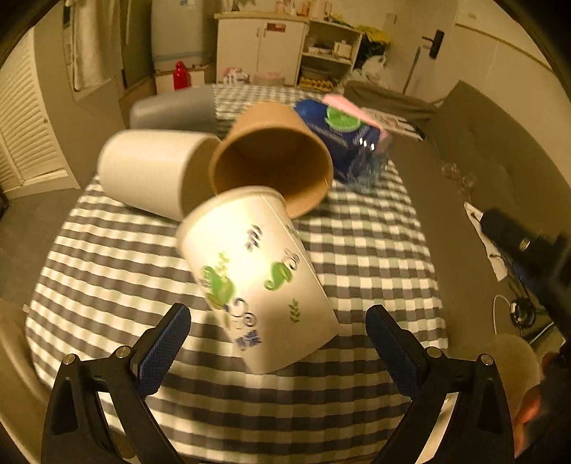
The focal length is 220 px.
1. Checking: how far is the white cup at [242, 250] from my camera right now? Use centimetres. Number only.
9.6
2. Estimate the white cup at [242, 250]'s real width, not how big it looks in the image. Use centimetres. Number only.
5.4
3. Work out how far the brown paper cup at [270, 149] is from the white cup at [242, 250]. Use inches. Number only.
5.8
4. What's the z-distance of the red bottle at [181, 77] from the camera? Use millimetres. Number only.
1253
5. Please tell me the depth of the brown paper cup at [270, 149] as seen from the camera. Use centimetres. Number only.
20.5
